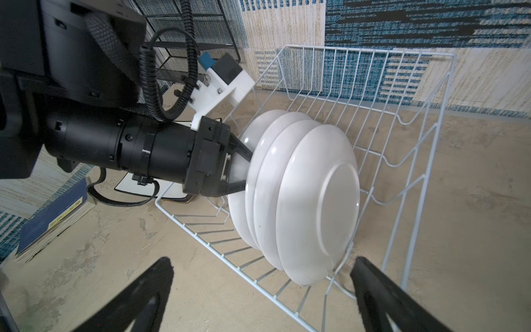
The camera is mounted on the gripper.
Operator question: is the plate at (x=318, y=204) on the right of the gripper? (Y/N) Y
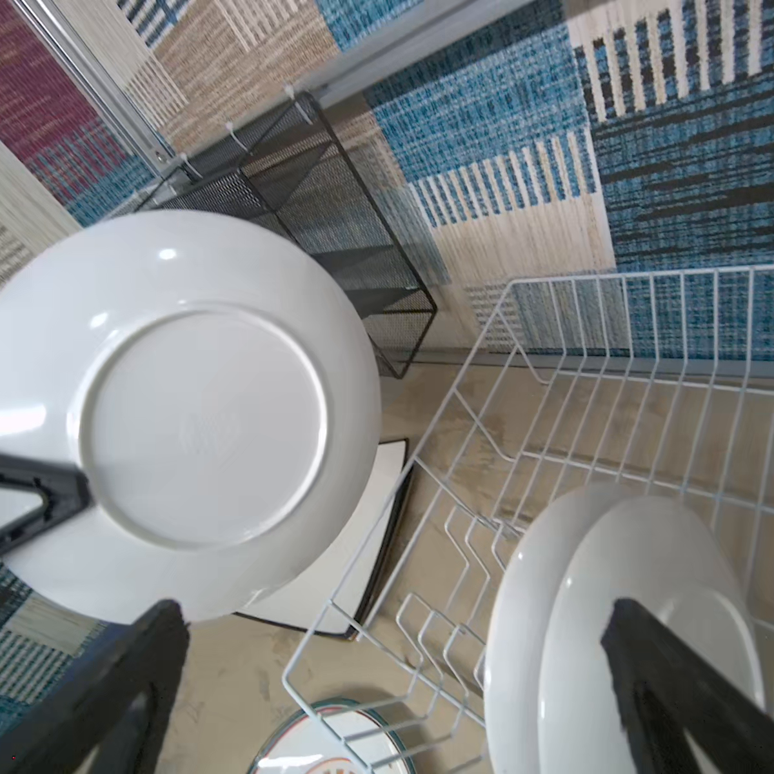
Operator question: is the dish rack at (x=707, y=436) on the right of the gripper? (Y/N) Y
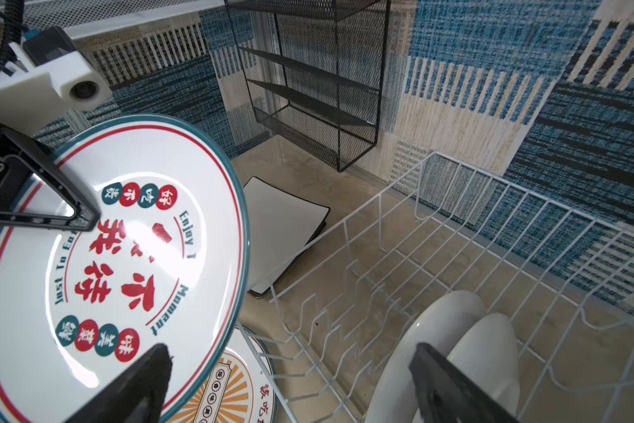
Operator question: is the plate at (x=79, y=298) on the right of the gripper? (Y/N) N
